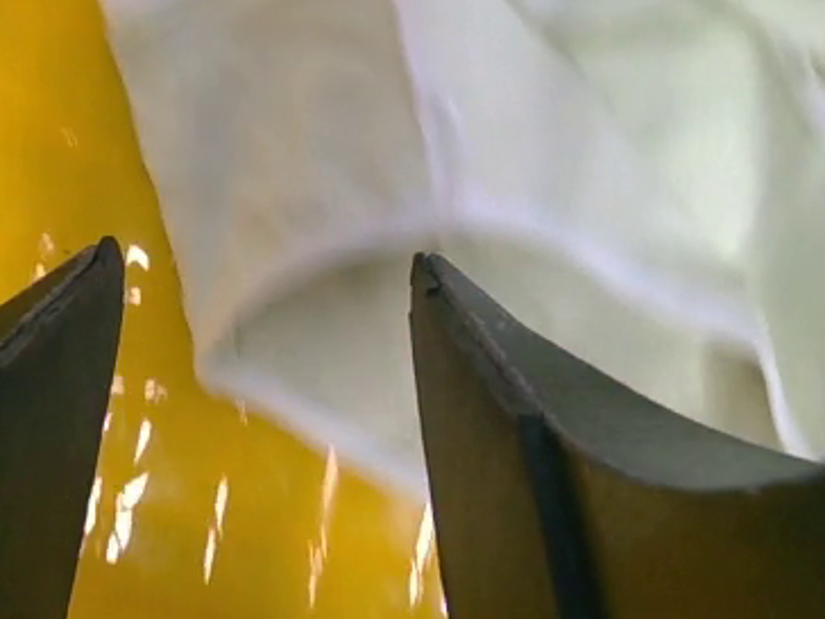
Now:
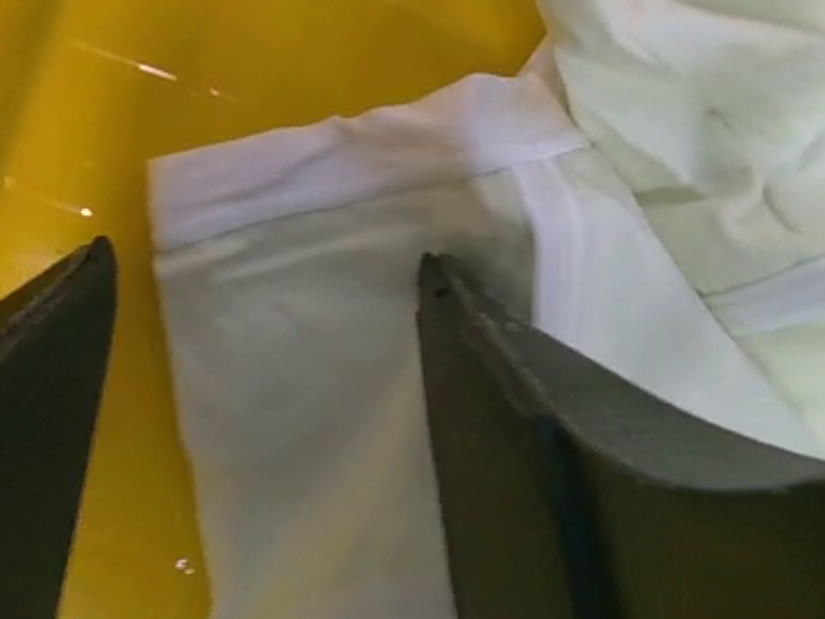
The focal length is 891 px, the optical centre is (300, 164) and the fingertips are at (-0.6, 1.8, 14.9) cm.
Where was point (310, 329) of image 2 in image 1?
[227, 65]
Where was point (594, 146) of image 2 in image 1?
out of view
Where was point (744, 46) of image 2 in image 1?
out of view
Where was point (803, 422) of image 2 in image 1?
[615, 111]
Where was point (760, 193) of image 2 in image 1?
out of view
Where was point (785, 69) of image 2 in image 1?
out of view
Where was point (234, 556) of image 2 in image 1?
[194, 252]
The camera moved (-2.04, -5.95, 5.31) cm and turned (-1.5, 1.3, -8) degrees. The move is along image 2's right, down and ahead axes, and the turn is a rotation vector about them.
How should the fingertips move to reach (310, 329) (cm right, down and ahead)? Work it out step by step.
In image 1: (227, 65)
Lens distortion: small
With the camera's turn undone = (227, 65) rotated by (1.5, -1.3, 8) degrees = (223, 30)
Parallax in y = 30 - 329 = -299 px
Pixels from centre = 30 - 164 = -134 px
Depth = (focal length * move down - pixels from centre * move ahead) / parallax = (891 * (-5.95) - (-134) * 5.31) / (-299) = (-5301.45 - (-711.54)) / (-299) = -4589.91 / (-299) = 15.4 cm
Right of the camera = (x - centre x) * depth / focal length = (310 - 300) * 15.4 / 891 = 0.2 cm
Down from the camera = (y - centre y) * depth / focal length = (329 - 164) * 15.4 / 891 = 2.9 cm
From the fingertips = (right, down, depth) - fingertips = (0.2, 2.9, 15.4) - (-0.6, 1.8, 14.9) = (0.8, 1.1, 0.5) cm
Between the fingers? maybe
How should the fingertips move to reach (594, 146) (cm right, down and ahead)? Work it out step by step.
In image 1: out of view, so can't triangulate
Estimated depth: about 13.7 cm
Right of the camera = (x - centre x) * depth / focal length = (594 - 300) * 13.7 / 891 = 4.5 cm
Down from the camera = (y - centre y) * depth / focal length = (146 - 164) * 13.7 / 891 = -0.3 cm
From the fingertips = (right, down, depth) - fingertips = (4.5, -0.3, 13.7) - (-0.6, 1.8, 14.9) = (5.1, -2.1, -1.2) cm
Between the fingers? no
